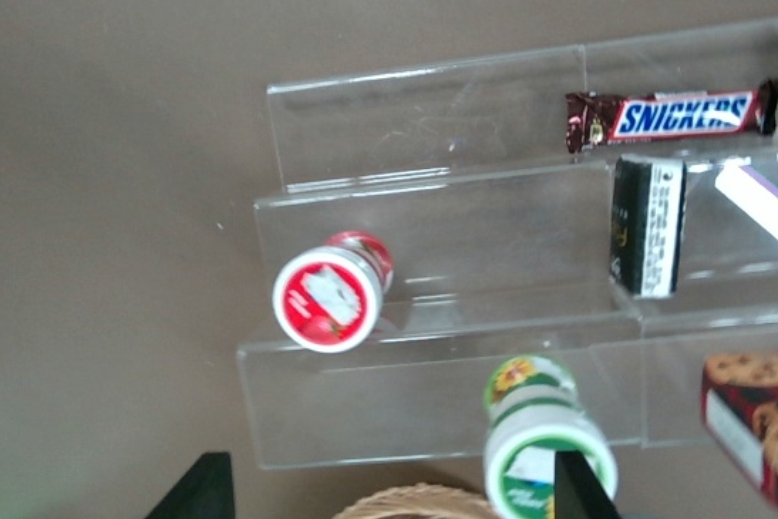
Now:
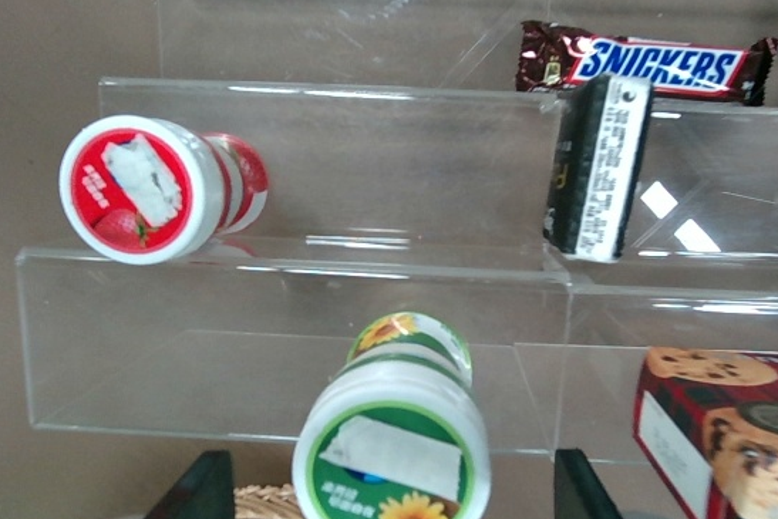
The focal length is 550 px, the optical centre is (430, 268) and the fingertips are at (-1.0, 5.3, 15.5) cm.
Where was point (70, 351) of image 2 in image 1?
[283, 413]
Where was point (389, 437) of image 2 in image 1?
[546, 457]
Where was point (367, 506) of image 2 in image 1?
[538, 501]
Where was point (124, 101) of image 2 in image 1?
[275, 217]
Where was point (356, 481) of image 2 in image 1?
[529, 487]
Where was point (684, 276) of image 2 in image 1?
[728, 292]
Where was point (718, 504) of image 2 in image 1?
[769, 472]
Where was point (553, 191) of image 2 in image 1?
[616, 245]
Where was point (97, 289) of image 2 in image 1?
[297, 367]
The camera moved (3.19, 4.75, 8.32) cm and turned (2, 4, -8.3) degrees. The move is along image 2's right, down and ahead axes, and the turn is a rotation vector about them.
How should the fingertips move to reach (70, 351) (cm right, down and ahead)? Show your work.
Same point in image 1: (283, 413)
Lens distortion: small
Corrected for the turn = (283, 413) rotated by (-2, -4, 8.3) degrees = (218, 411)
Disparity in x = 218 - 70 = 148 px
Pixels from centre = 218 - 430 = -212 px
Depth = (focal length * move right - pixels from centre * move ahead) / disparity = (550 * 3.19 - (-212) * 8.32) / 148 = (1754.5 - (-1763.84)) / 148 = 3518.34 / 148 = 23.8 cm
Right of the camera: about -15.8 cm
Down from the camera: about 3.7 cm
Offset = (right, down, depth) - fingertips = (-15.8, 3.7, 23.8) - (-1.0, 5.3, 15.5) = (-14.8, -1.6, 8.3) cm
Between the fingers? no
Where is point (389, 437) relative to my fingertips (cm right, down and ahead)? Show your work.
Same point in image 1: (546, 457)
Lens distortion: small
Corrected for the turn = (546, 457) rotated by (-2, -4, 8.3) degrees = (478, 489)
Disparity in x = 478 - 389 = 89 px
Pixels from centre = 478 - 430 = 48 px
Depth = (focal length * move right - pixels from centre * move ahead) / disparity = (550 * 3.19 - 48 * 8.32) / 89 = (1754.5 - 399.36) / 89 = 1355.14 / 89 = 15.2 cm
Right of the camera = (x - centre x) * depth / focal length = (389 - 430) * 15.2 / 550 = -1.1 cm
Down from the camera = (y - centre y) * depth / focal length = (437 - 268) * 15.2 / 550 = 4.7 cm
Offset = (right, down, depth) - fingertips = (-1.1, 4.7, 15.2) - (-1.0, 5.3, 15.5) = (-0.1, -0.6, -0.3) cm
Between the fingers? yes
